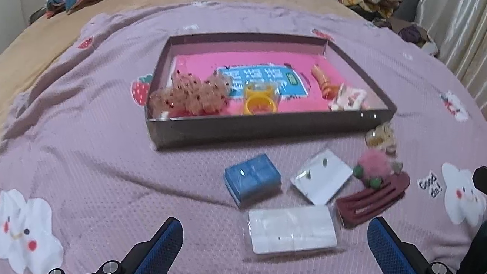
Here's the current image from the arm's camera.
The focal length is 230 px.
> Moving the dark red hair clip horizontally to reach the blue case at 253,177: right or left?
Left
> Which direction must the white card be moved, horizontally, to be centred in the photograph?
Left
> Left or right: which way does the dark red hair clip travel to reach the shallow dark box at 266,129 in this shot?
Left
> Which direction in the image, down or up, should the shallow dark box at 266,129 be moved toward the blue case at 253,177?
Down
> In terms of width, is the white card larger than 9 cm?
No
